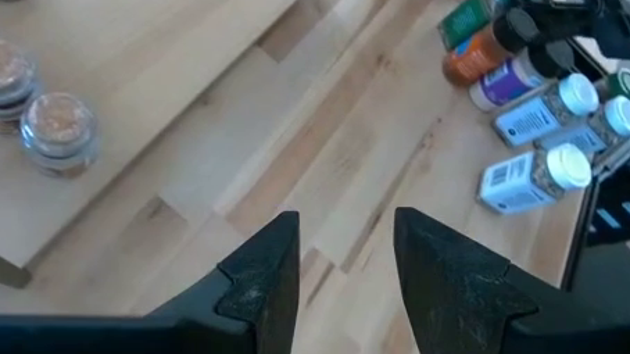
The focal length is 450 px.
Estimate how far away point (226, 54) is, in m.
0.38
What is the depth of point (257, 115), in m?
0.42
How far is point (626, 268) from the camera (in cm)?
142.1
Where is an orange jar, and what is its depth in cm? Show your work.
Position in the image: (504, 36)
Edge pixels: (447, 78), (532, 18)
Apparent size = sqrt((532 - 447)**2 + (78 - 18)**2) = 104 px
True size ~ 11.2 cm
Depth = focal length * true size / apparent size = 450 * 11.2 / 104 = 48.5 cm
